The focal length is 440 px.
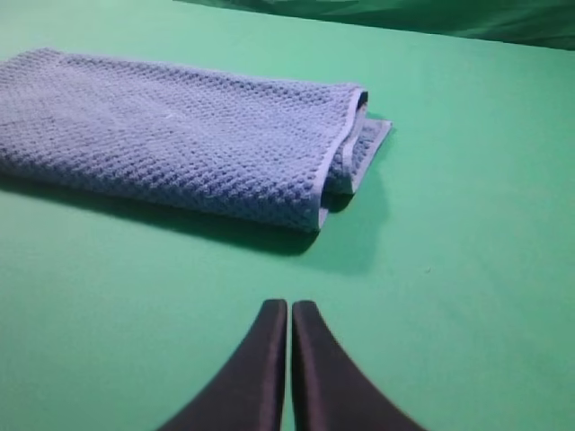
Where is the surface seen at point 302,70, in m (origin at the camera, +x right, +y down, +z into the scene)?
(0.020, -0.164, 0.543)

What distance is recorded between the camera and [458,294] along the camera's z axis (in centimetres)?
28.3

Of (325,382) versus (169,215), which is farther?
(169,215)

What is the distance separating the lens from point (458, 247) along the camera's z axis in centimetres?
31.4

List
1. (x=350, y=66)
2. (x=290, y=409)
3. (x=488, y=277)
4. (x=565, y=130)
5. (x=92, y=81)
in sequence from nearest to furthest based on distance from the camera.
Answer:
(x=290, y=409), (x=488, y=277), (x=565, y=130), (x=92, y=81), (x=350, y=66)

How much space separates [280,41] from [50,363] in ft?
1.638

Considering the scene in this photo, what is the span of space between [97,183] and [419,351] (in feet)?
0.853

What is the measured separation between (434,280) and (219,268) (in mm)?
143

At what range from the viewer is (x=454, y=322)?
0.267 m

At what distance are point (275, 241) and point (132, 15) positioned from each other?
558 millimetres

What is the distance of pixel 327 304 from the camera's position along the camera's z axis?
10.93 inches

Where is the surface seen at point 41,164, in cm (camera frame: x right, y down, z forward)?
(-19.4, -3.2, 35.6)

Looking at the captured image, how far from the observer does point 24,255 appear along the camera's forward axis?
0.312 meters

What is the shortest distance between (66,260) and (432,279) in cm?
24.7

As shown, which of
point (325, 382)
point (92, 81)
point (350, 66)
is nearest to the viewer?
point (325, 382)

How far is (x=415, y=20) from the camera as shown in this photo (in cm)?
66.5

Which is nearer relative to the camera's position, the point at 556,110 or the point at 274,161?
the point at 274,161

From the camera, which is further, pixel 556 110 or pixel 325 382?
pixel 556 110

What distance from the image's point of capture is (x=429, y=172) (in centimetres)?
38.2

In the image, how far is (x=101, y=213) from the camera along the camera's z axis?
344 mm

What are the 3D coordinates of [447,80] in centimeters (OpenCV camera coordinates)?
(18.7, -14.5, 51.8)

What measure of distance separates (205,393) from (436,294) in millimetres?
234

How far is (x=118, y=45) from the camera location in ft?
2.003
